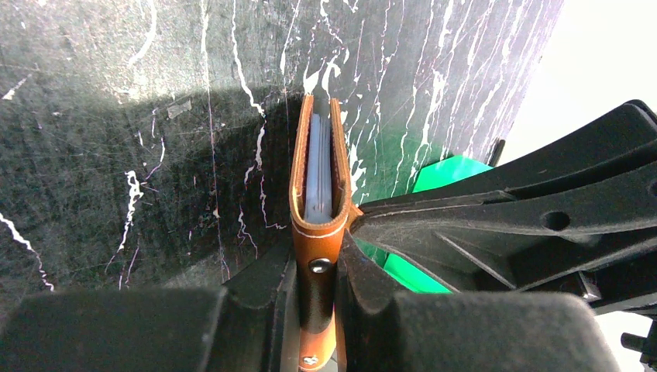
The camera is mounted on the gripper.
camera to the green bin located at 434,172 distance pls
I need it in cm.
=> about 30 cm
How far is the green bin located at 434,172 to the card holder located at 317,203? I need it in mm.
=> about 224 mm
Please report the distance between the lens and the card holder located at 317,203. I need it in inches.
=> about 4 in
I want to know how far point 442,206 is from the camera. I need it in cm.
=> about 15 cm
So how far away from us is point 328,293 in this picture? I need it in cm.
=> about 11 cm
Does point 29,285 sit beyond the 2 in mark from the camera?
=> yes
